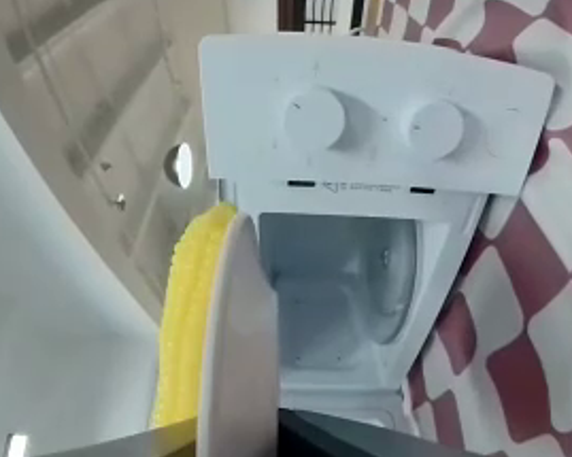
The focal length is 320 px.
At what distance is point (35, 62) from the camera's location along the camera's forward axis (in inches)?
88.59

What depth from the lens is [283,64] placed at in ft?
0.609

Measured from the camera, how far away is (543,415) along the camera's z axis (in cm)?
18.3

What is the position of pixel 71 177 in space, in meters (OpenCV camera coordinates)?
(-1.157, -0.290, 1.531)

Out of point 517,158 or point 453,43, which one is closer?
point 517,158

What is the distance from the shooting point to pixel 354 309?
572 mm

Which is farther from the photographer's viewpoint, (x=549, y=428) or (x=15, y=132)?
(x=15, y=132)

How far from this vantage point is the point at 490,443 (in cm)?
23.9

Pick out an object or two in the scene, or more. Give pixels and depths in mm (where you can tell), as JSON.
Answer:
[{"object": "plate", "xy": [239, 396], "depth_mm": 85}, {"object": "corn", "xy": [190, 313]}]

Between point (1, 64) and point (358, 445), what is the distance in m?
1.635

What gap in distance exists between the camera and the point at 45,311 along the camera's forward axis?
2.407 meters

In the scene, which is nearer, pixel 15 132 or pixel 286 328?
pixel 286 328

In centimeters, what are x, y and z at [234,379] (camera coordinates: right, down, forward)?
(-1.4, 4.3, 8.5)

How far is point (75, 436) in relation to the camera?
234.0cm

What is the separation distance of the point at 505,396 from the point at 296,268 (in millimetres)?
438

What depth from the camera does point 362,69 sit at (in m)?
0.186

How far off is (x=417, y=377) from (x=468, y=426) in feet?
0.447

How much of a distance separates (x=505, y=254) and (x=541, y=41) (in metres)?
0.183
